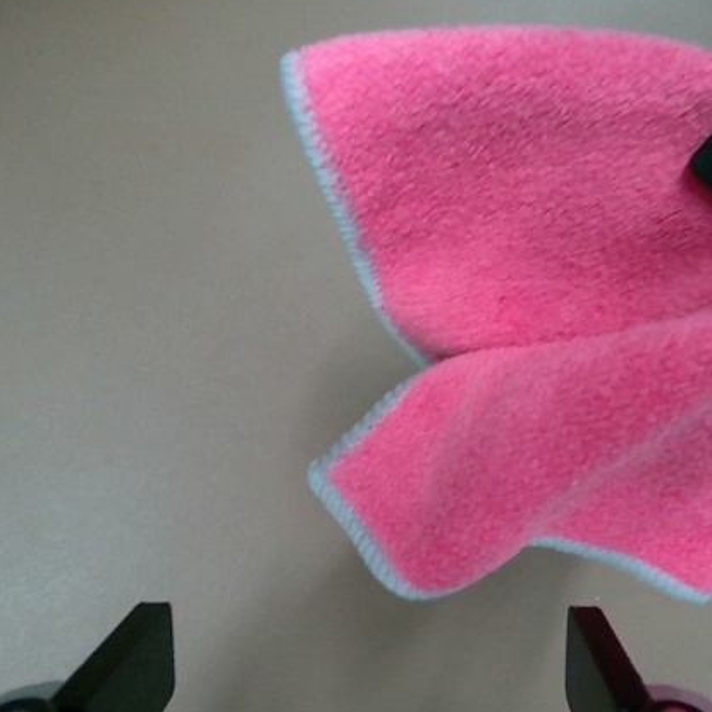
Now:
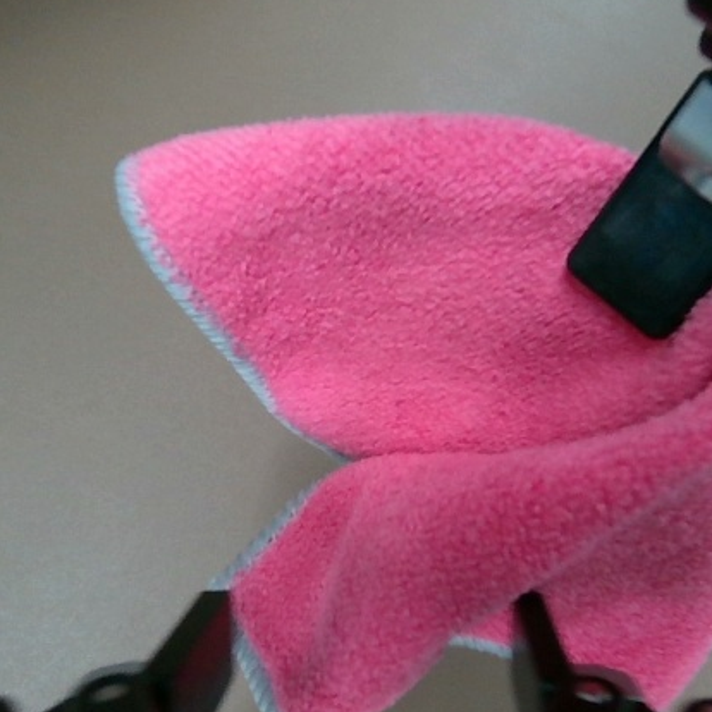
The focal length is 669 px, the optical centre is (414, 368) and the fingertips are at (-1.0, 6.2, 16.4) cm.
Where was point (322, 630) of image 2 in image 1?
[436, 495]
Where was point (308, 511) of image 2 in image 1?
[409, 401]
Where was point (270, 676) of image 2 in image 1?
[380, 540]
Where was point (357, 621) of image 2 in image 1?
[484, 477]
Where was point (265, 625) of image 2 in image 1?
[372, 498]
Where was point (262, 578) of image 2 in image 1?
[365, 459]
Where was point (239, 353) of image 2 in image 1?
[362, 245]
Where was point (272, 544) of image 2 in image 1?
[373, 430]
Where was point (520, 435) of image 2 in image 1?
[617, 327]
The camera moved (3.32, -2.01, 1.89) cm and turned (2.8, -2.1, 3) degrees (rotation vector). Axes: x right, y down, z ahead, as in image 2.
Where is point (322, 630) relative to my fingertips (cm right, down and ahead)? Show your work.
Same point in image 1: (436, 495)
Lens distortion: small
Corrected for the turn = (436, 495) rotated by (-2.8, 2.1, -3) degrees = (469, 528)
Disparity in x = 469 - 322 = 147 px
Pixels from centre = 469 - 414 = 55 px
Depth = (focal length * move right - pixels from centre * move ahead) / disparity = (669 * 3.32 - 55 * 1.89) / 147 = (2221.08 - 103.95) / 147 = 2117.13 / 147 = 14.4 cm
Right of the camera = (x - centre x) * depth / focal length = (322 - 414) * 14.4 / 669 = -2.0 cm
Down from the camera = (y - centre y) * depth / focal length = (630 - 368) * 14.4 / 669 = 5.6 cm
Offset = (right, down, depth) - fingertips = (-2.0, 5.6, 14.4) - (-1.0, 6.2, 16.4) = (-1.0, -0.6, -2.0) cm
Between the fingers? yes
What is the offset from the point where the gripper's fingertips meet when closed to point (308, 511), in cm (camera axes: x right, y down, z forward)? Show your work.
Same point in image 1: (409, 401)
Lens distortion: small
Corrected for the turn = (409, 401) rotated by (-2.8, 2.1, -3) degrees = (436, 433)
Disparity in x = 436 - 308 = 128 px
Pixels from centre = 436 - 414 = 22 px
Depth = (focal length * move right - pixels from centre * move ahead) / disparity = (669 * 3.32 - 22 * 1.89) / 128 = (2221.08 - 41.58) / 128 = 2179.5 / 128 = 17.0 cm
Right of the camera = (x - centre x) * depth / focal length = (308 - 414) * 17.0 / 669 = -2.7 cm
Down from the camera = (y - centre y) * depth / focal length = (511 - 368) * 17.0 / 669 = 3.6 cm
Offset = (right, down, depth) - fingertips = (-2.7, 3.6, 17.0) - (-1.0, 6.2, 16.4) = (-1.7, -2.6, 0.6) cm
Between the fingers? no
